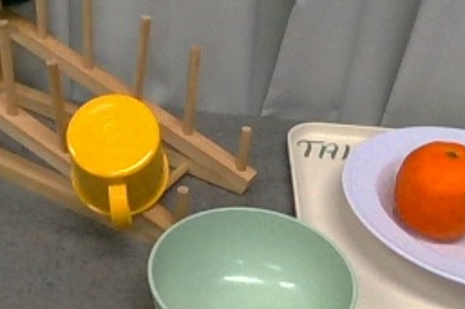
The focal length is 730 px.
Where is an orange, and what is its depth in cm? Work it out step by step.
Pixel: (442, 192)
Edge pixels: (444, 141), (444, 241)
Apparent size = 241 - 141 = 100 px
Real size ≈ 8.0 cm
Depth = focal length * real size / apparent size = 730 * 8.0 / 100 = 58.4 cm
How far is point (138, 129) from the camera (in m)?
0.519
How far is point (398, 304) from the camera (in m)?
0.538
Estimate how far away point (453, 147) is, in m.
0.585
